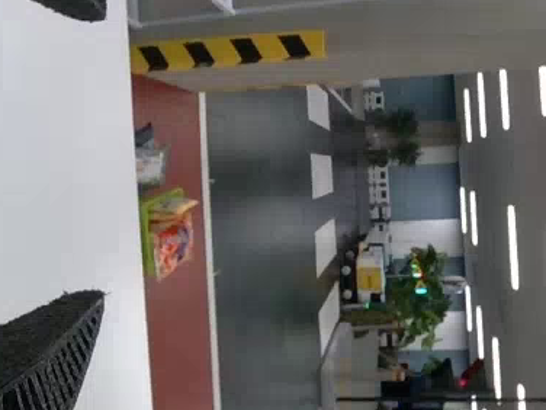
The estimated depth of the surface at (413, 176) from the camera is 1132 centimetres.
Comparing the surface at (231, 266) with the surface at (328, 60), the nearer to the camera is the surface at (328, 60).
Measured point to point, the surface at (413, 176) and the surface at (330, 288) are 452 centimetres apart.
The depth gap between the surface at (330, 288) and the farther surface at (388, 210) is 379 centimetres.
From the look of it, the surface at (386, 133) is 1125 centimetres from the camera.
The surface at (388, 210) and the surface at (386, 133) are 156 centimetres apart.
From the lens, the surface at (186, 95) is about 292 centimetres away.
